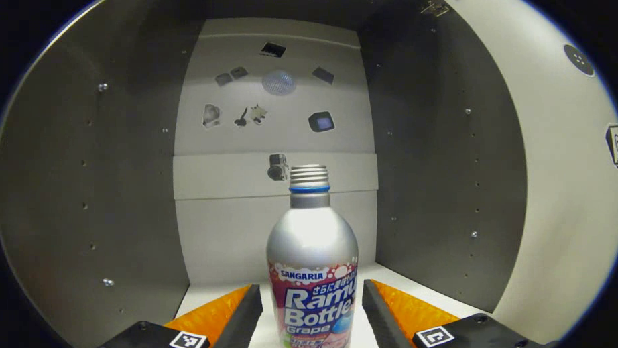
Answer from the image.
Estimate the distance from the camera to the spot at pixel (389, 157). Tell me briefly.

The spot at pixel (389, 157) sits about 34.9 centimetres away.

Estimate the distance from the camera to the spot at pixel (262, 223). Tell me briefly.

The spot at pixel (262, 223) sits about 32.4 centimetres away.

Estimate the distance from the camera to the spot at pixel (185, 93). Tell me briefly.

The spot at pixel (185, 93) sits about 30.4 centimetres away.

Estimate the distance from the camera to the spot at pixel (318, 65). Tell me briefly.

The spot at pixel (318, 65) sits about 38.0 centimetres away.

